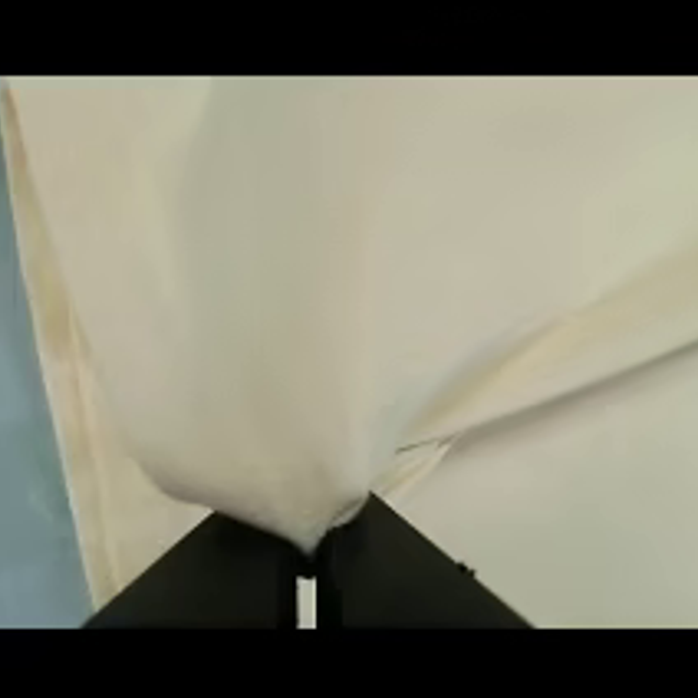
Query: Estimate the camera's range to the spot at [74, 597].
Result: 210 mm
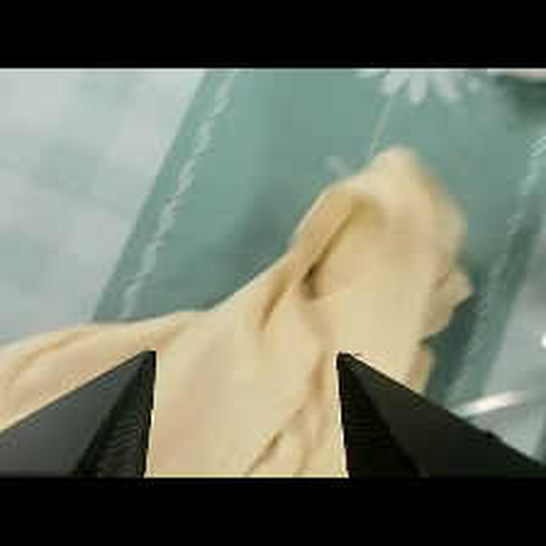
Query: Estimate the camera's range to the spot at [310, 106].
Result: 424 mm
